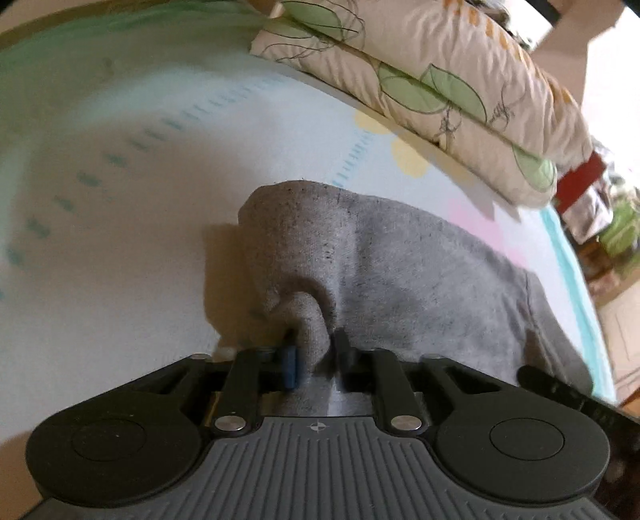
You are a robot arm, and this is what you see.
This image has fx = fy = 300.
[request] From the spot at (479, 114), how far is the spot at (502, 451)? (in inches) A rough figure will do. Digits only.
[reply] 19
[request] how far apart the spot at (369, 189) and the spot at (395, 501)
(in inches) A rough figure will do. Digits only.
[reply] 11
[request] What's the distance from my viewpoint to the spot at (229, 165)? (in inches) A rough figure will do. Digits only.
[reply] 8
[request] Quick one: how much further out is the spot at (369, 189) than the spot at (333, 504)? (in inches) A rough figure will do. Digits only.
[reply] 10
